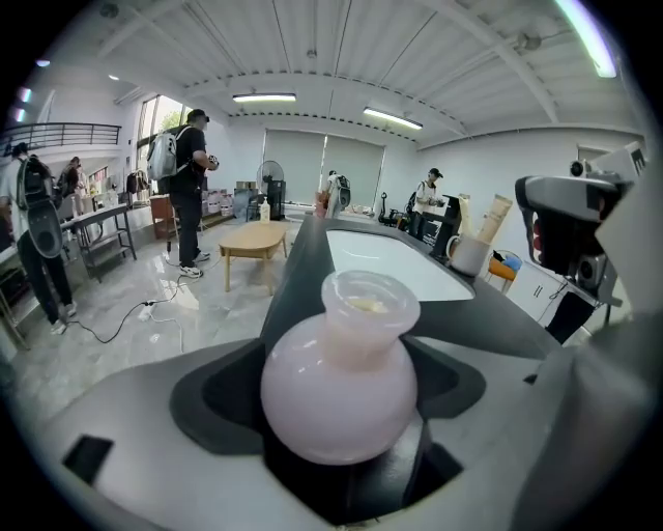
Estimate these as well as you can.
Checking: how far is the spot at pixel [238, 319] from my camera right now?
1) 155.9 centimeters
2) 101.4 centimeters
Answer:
2)
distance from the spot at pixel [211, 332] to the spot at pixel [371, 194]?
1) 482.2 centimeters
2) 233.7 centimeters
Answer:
1)
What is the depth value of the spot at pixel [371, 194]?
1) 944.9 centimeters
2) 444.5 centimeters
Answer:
2)
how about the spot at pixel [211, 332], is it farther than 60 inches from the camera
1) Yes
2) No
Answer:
2)
